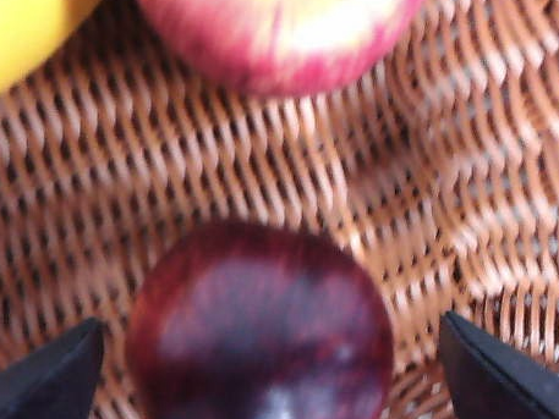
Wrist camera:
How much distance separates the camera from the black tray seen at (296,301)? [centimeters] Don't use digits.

Not in the image

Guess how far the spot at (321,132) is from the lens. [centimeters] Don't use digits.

Seventeen centimetres

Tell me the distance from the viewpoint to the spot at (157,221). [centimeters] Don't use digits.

Seventeen centimetres

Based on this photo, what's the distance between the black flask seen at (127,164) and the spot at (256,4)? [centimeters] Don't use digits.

Not in frame

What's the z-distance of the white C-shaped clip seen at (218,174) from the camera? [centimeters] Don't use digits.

No white C-shaped clip visible

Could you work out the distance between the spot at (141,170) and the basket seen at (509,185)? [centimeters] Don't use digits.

Ten centimetres

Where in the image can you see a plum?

(262,353)

